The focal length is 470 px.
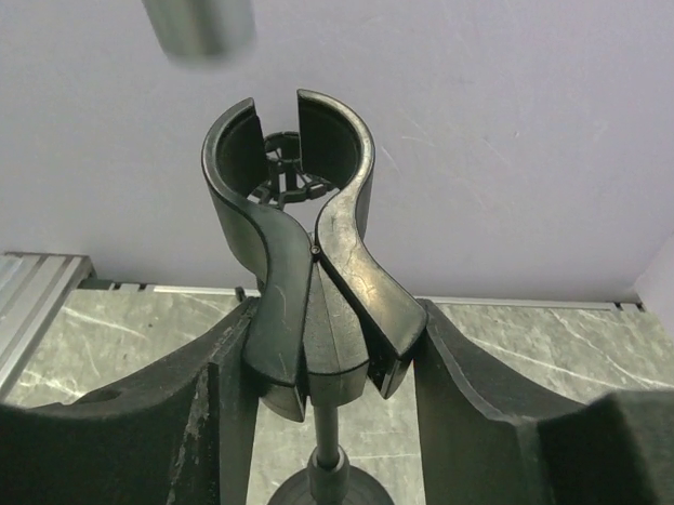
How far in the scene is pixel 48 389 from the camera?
0.451 meters

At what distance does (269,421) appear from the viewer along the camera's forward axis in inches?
17.19

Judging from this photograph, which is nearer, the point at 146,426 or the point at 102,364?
the point at 146,426

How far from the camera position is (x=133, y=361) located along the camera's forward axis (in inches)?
18.86

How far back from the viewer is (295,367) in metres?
0.107

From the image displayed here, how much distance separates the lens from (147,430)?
0.062 metres

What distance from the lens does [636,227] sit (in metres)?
0.551

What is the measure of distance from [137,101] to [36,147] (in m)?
0.126

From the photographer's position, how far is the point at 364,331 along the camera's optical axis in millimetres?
119

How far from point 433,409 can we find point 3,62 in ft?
1.635

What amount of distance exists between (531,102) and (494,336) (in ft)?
0.838

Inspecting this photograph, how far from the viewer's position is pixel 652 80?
16.92 inches

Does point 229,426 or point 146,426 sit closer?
point 146,426

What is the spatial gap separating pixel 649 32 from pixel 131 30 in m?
0.456

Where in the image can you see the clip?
[287,177]

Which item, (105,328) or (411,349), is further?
(105,328)

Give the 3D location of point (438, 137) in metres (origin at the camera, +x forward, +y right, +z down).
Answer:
(0.470, 0.103, -0.116)

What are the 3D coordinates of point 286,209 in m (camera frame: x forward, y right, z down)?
(0.533, -0.056, -0.049)

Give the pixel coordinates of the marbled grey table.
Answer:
(563, 340)
